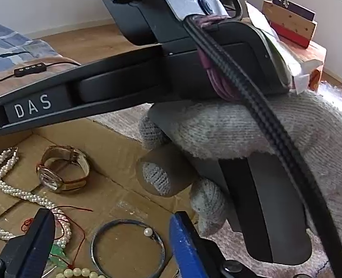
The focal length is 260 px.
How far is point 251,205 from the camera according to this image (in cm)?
12.2

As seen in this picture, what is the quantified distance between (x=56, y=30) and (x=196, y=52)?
1.877 meters

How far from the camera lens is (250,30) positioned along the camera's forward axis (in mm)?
72

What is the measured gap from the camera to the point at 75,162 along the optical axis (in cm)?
29.4

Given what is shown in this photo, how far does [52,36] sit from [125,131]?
5.134ft

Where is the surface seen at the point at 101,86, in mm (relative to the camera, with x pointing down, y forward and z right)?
(-19, 89, -24)

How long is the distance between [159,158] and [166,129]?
1.7 cm

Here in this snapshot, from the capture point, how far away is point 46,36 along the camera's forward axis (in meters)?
1.544

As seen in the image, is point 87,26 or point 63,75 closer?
point 63,75

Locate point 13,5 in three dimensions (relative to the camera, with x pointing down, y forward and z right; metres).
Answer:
(-0.862, 1.231, -0.922)

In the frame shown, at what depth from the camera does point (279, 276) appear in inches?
9.30

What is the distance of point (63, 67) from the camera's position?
503 mm

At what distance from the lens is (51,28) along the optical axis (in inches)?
61.46

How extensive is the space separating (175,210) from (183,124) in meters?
0.191

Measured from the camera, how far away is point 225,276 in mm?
74

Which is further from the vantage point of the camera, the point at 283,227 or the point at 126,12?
the point at 283,227

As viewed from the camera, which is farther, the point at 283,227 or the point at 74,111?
the point at 283,227
